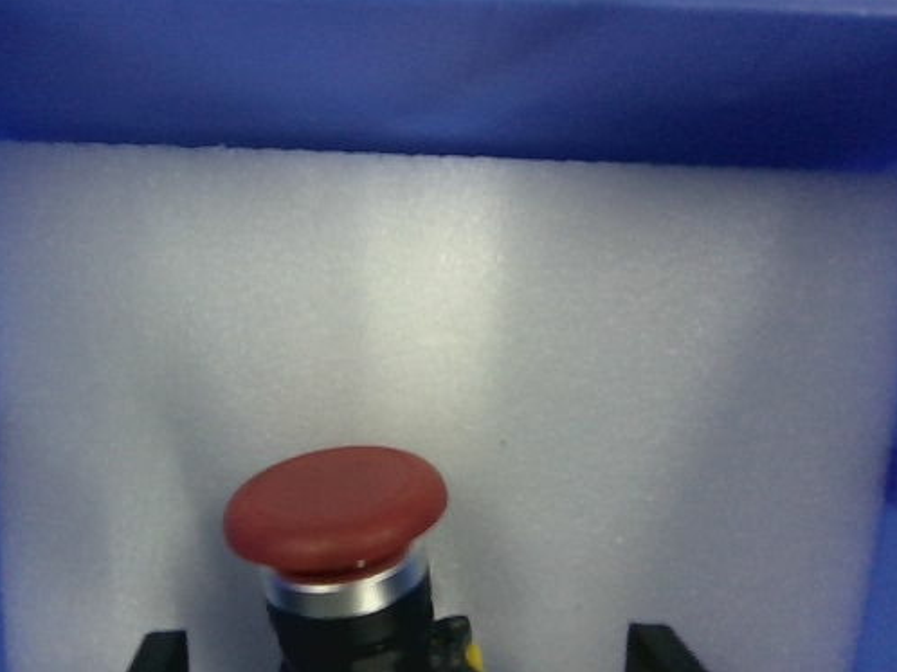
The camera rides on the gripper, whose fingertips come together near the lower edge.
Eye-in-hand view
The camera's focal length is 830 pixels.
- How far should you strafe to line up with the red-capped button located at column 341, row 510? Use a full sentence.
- The left/right gap between the gripper fingers and the red-capped button located at column 341, row 510 measures 12 millimeters left.
